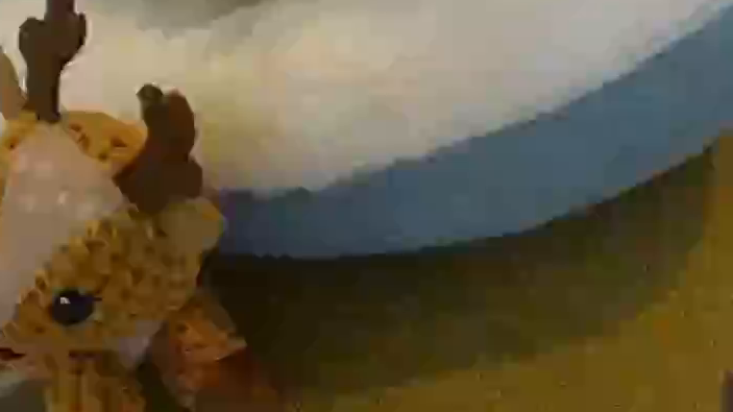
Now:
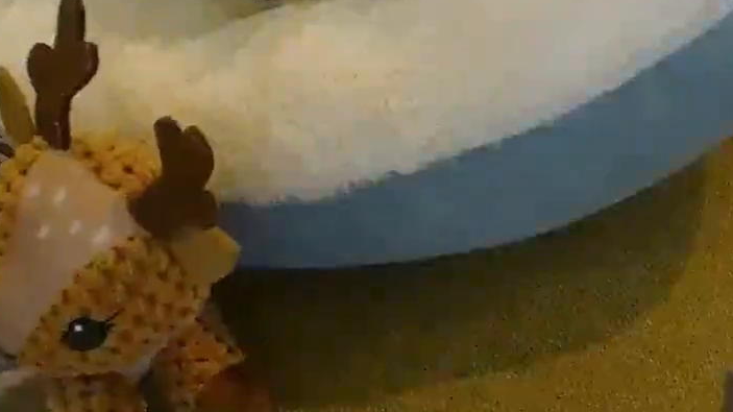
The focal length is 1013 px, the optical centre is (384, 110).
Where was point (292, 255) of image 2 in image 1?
[297, 245]
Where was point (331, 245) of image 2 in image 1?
[335, 235]
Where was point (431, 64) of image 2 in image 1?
[436, 51]
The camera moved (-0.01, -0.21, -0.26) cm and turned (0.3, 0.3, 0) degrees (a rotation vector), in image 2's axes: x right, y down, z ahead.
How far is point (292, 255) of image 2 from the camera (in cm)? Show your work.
Same point in image 1: (297, 245)
Lens distortion: small
With the camera's turn undone = (297, 245) rotated by (-0.3, -0.3, 0) degrees = (292, 250)
Disparity in y = 250 - 255 = -5 px, too small to triangulate
Depth ≈ 35.5 cm
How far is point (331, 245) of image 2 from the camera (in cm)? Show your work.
Same point in image 1: (335, 235)
Lens distortion: small
With the camera's turn undone = (335, 235) rotated by (-0.3, -0.3, 0) degrees = (330, 240)
Disparity in y = 240 - 245 = -5 px, too small to triangulate
Depth ≈ 34.6 cm
